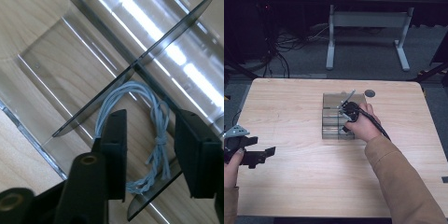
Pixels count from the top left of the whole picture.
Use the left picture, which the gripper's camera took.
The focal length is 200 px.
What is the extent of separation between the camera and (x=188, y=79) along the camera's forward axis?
12.6cm

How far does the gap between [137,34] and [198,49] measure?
4.1 cm

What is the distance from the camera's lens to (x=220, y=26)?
12.5 centimetres

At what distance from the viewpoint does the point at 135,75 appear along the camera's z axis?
5.05 inches

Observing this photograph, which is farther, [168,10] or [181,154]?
[168,10]

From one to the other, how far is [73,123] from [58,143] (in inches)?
0.67

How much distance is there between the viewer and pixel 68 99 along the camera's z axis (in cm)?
13.5

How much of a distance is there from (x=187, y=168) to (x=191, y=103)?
58 mm

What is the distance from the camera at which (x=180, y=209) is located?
0.411ft

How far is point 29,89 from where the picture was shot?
0.138m

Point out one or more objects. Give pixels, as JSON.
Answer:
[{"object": "pale blue twisted cord", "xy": [159, 135]}]

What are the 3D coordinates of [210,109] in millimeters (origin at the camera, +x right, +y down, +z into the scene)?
(63, -2, 124)

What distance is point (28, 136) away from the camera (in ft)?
0.450

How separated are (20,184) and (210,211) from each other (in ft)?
0.402

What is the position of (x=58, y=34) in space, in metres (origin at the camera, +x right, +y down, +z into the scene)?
(-0.035, -0.051, 0.138)

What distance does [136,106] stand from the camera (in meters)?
0.128

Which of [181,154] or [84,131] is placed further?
[84,131]
